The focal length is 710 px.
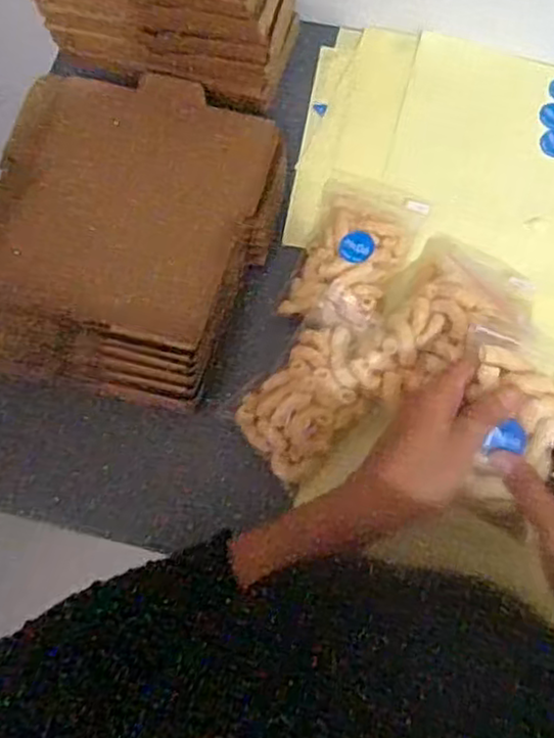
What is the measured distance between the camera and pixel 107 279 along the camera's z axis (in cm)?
69.3

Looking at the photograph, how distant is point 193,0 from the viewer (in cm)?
53.9

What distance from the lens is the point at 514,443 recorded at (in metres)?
0.45

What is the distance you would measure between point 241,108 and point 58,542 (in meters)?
0.91

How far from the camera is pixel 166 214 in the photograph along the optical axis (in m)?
0.70

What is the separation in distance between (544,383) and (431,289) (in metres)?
0.12

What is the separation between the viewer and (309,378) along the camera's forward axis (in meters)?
0.55

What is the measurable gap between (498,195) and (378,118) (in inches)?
5.24

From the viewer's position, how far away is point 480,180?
0.60 meters

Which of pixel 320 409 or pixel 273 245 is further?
pixel 273 245

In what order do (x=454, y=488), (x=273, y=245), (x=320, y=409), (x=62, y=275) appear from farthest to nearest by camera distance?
1. (x=62, y=275)
2. (x=273, y=245)
3. (x=320, y=409)
4. (x=454, y=488)

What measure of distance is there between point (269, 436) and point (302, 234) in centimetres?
17.6

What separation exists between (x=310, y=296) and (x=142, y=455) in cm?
24.3

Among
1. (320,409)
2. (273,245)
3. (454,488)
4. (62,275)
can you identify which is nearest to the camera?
(454,488)

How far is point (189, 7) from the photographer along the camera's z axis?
549 millimetres

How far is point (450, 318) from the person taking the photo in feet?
1.70

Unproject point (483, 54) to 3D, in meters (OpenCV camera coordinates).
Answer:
(0.196, -0.298, 0.612)

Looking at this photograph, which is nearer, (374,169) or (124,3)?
(124,3)

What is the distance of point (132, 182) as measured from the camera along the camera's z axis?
67.7 cm

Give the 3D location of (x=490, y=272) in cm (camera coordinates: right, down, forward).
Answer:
(18.3, -8.5, 57.9)

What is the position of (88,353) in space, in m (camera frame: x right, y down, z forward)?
(-0.164, -0.022, 0.680)

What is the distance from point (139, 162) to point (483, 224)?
0.33m
